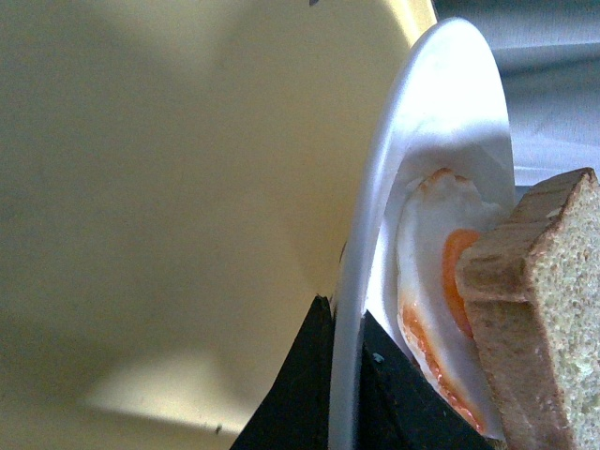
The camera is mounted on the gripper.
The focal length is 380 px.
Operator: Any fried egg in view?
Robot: Yes
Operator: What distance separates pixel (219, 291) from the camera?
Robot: It's about 10.9 centimetres away.
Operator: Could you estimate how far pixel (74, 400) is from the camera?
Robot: Roughly 7.5 centimetres.
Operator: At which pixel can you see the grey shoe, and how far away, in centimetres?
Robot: This image doesn't seem to have a grey shoe in it.
